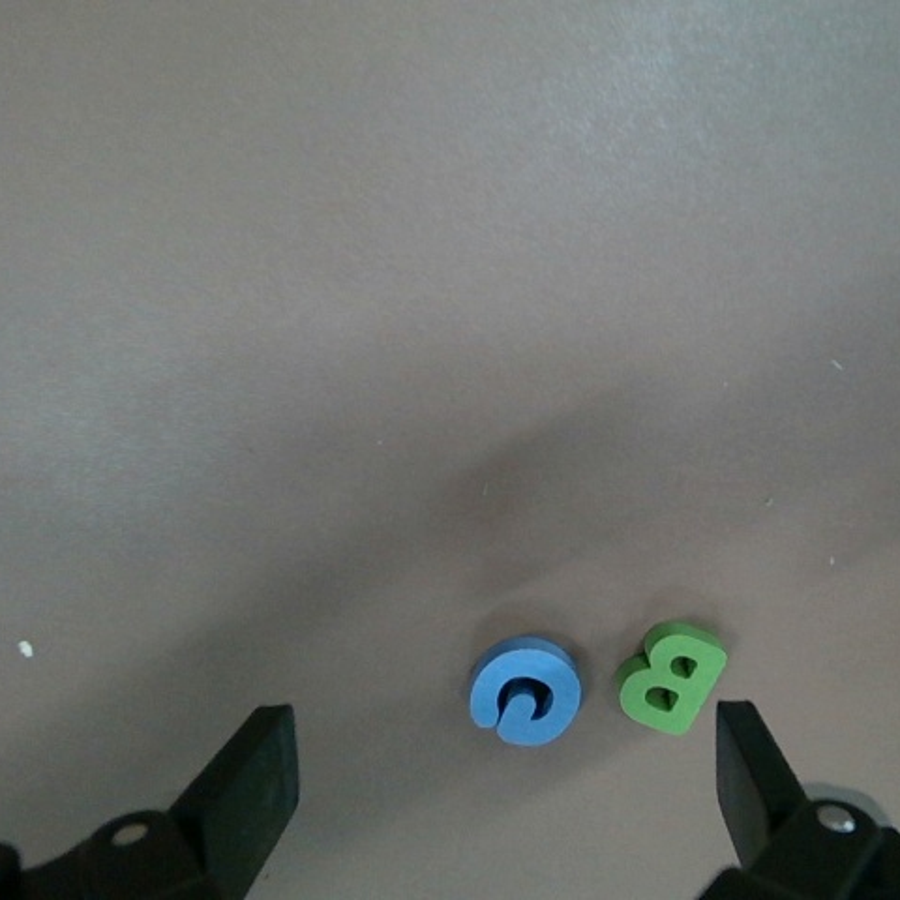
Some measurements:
- tool tip to the blue round letter at (520, 690): 4.7 centimetres
